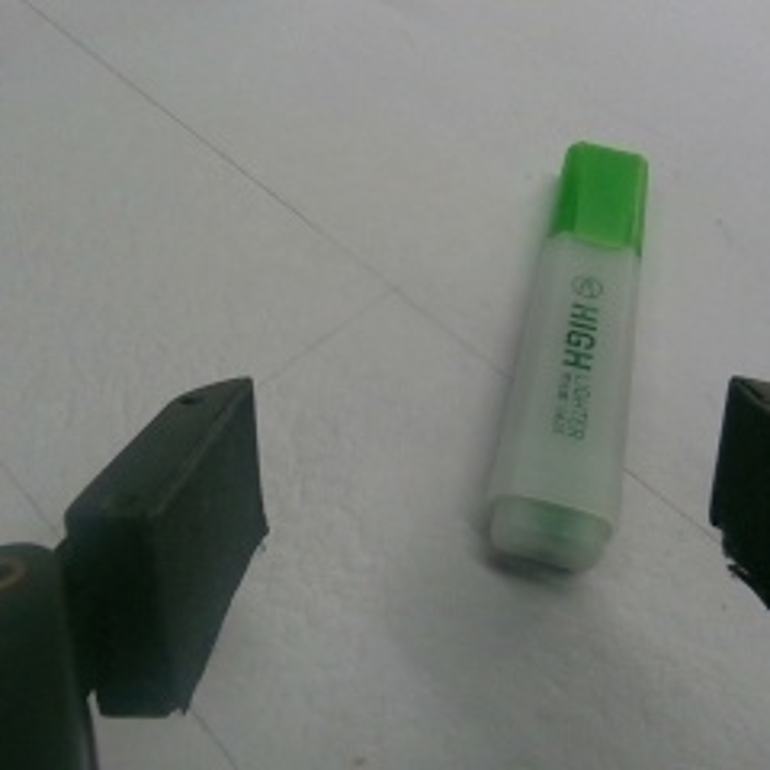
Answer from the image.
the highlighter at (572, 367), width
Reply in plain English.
Probably around 24 mm.
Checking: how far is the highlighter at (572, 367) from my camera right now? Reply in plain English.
148 mm.
